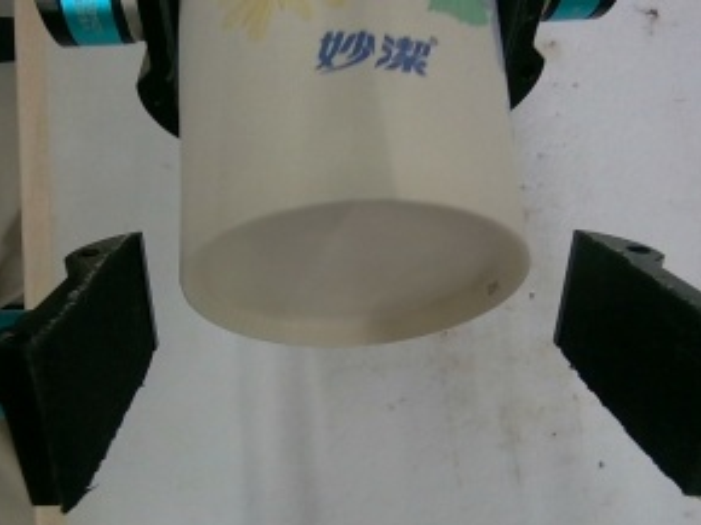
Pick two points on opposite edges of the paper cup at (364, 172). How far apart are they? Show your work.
Physical size ≈ 5.5 cm
Edges: (182, 172), (516, 172)
Apparent size = 516 − 182 = 334 px
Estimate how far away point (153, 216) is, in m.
0.203
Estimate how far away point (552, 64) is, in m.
0.223
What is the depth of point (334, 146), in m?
0.070
